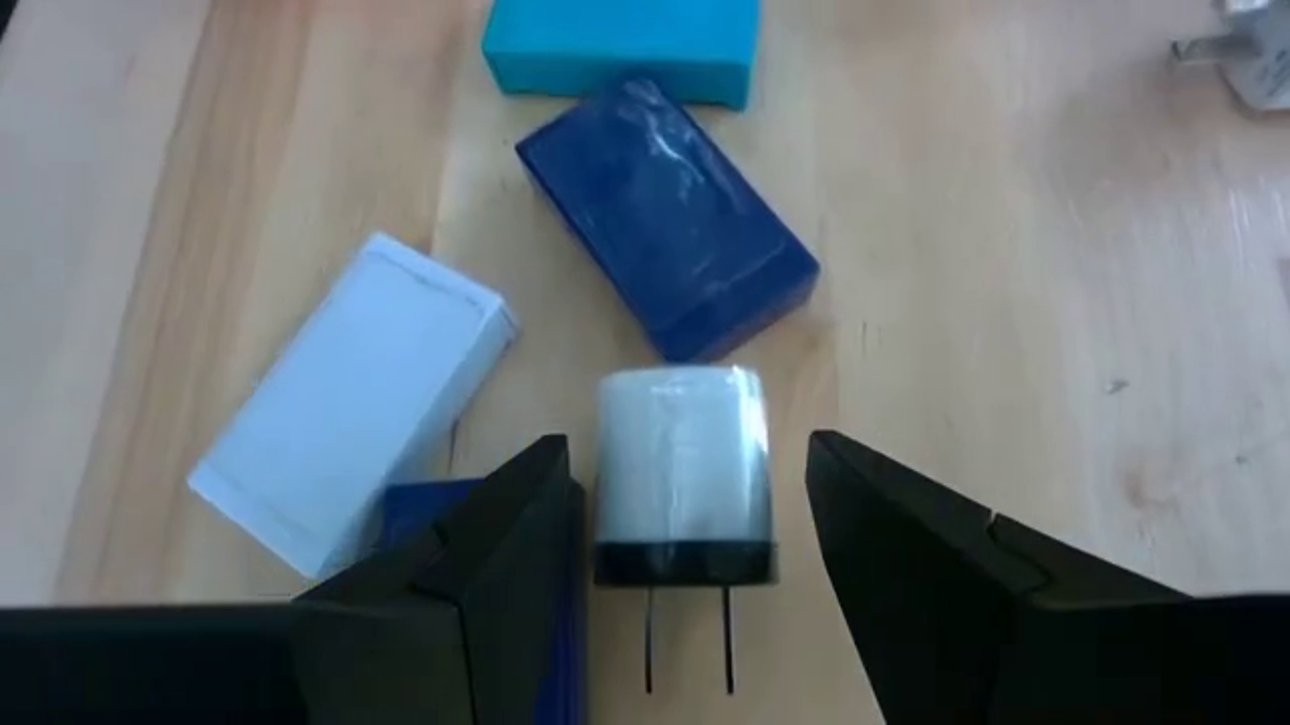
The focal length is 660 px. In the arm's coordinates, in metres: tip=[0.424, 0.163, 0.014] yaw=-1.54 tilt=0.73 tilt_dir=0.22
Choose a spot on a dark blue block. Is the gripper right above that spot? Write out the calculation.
Dark blue block: at (710, 268)
Where the gripper would land: (708, 469)
Gap right in the picture ≈ 0.001 m
Gap up in the picture ≈ 0.039 m
Picture right, in the arm's axes = (cos(yaw), sin(yaw)) = (cos(-1.54), sin(-1.54)) = (0.031, -1.000)
Picture up, in the arm's axes = (-sin(yaw), cos(yaw)) = (1.000, 0.031)
Move = gap right * picture right + gap up * picture up = 0.001 * (0.031, -1.000) + 0.039 * (1.000, 0.031) = (0.039, 0.000) m
Goal = tip + move = (0.424, 0.163) + (0.039, 0.000) = (0.463, 0.163) m
Distance to move = sqrt(0.039^2 + 0.000^2) = 0.039 m
Lined up (within 0.02 m)? 0.039 >= 0.02, so no
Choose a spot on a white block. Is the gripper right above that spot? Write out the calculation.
White block: at (333, 433)
Where the gripper would land: (708, 469)
Gap right in the picture ≈ -0.071 m
Gap up in the picture ≈ 0.009 m
Picture right, in the arm's axes = (cos(yaw), sin(yaw)) = (cos(-1.54), sin(-1.54)) = (0.031, -1.000)
Picture up, in the arm's axes = (-sin(yaw), cos(yaw)) = (1.000, 0.031)
Move = gap right * picture right + gap up * picture up = -0.071 * (0.031, -1.000) + 0.009 * (1.000, 0.031) = (0.007, 0.071) m
Goal = tip + move = (0.424, 0.163) + (0.007, 0.071) = (0.431, 0.234) m
Distance to move = sqrt(0.007^2 + 0.071^2) = 0.071 m
Lined up (within 0.02 m)? 0.071 >= 0.02, so no
